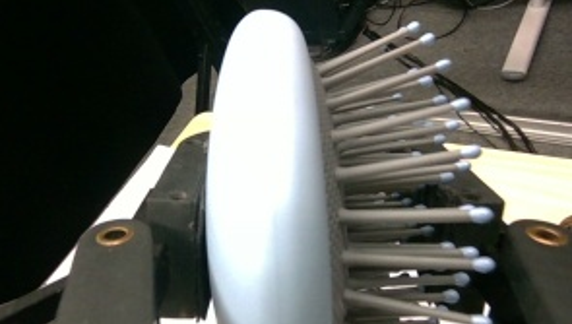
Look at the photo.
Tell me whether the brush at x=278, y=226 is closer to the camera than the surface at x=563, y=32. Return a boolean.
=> true
